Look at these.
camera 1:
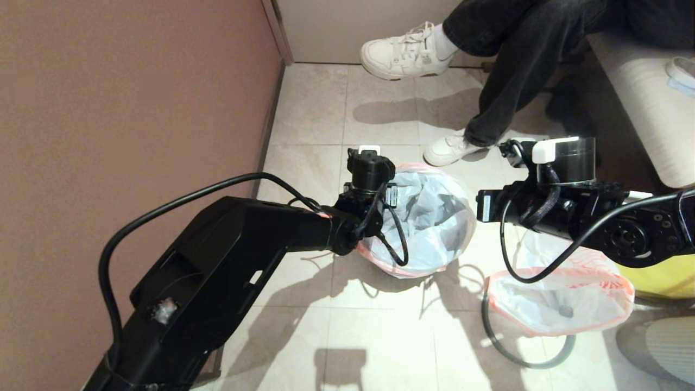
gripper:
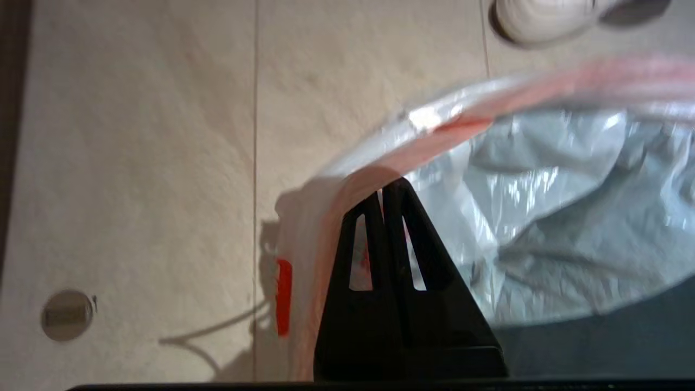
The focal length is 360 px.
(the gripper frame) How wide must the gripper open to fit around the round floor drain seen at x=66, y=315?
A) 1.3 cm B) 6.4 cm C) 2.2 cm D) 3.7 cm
B
